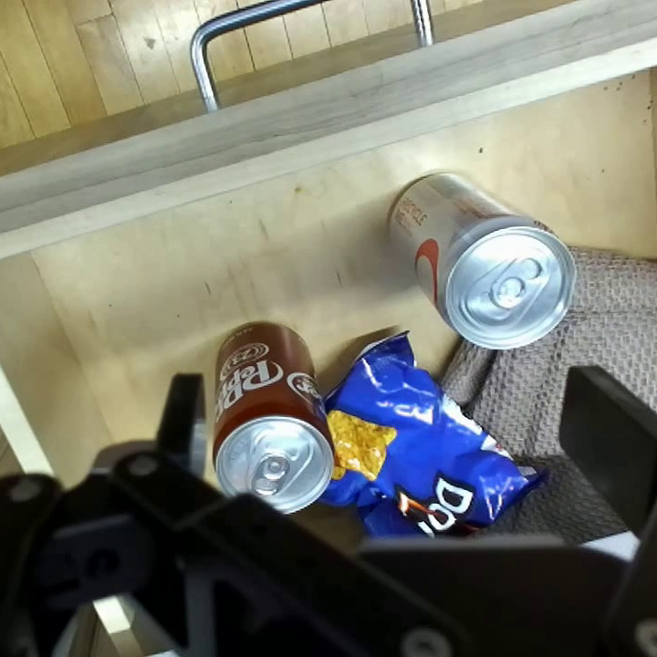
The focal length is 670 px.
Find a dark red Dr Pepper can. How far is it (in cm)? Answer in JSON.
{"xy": [262, 391], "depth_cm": 30.9}
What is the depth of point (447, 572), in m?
0.093
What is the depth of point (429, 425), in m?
0.353
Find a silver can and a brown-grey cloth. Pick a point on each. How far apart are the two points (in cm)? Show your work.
Silver can: at (483, 259), depth: about 27.4 cm
Brown-grey cloth: at (629, 338), depth: about 35.1 cm
Gap in the image plane: about 10.8 cm
Depth gap = 35.1 - 27.4 = 7.7 cm
Distance = sqrt(gap in the image plane^2 + depth gap^2) = sqrt(10.8^2 + 7.7^2) = 13.3 cm
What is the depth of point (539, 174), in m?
0.361
